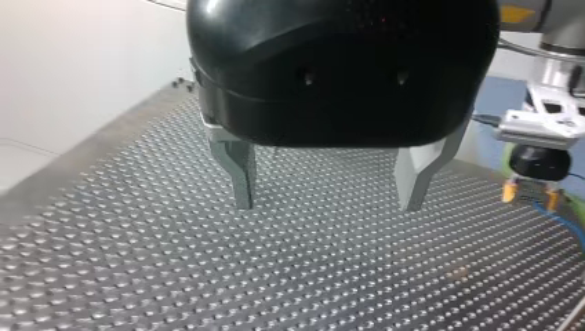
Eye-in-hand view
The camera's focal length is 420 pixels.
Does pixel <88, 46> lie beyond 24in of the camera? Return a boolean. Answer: true
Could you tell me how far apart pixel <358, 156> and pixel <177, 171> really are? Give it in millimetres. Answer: 330
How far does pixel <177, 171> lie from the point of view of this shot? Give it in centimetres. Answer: 59.4
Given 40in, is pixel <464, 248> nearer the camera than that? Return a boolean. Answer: true
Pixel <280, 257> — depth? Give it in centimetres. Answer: 49.5
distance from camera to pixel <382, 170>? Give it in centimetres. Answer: 74.2
